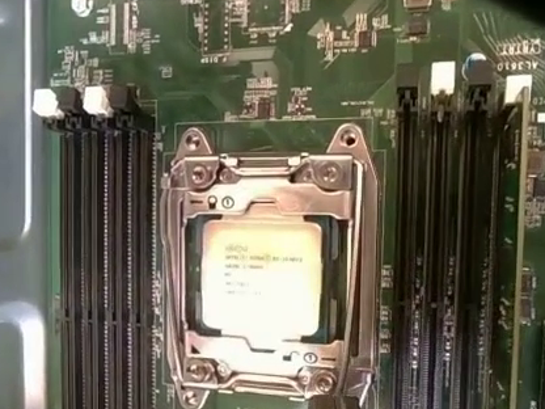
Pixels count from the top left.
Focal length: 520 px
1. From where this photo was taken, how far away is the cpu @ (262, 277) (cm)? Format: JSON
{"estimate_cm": 17.2}
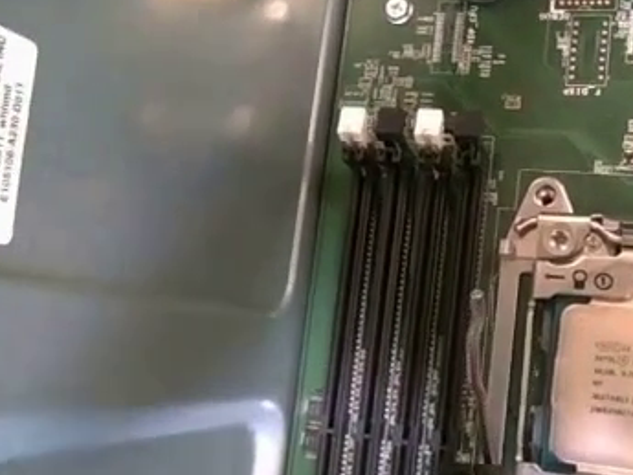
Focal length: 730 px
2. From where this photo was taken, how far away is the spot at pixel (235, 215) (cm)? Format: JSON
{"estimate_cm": 17.1}
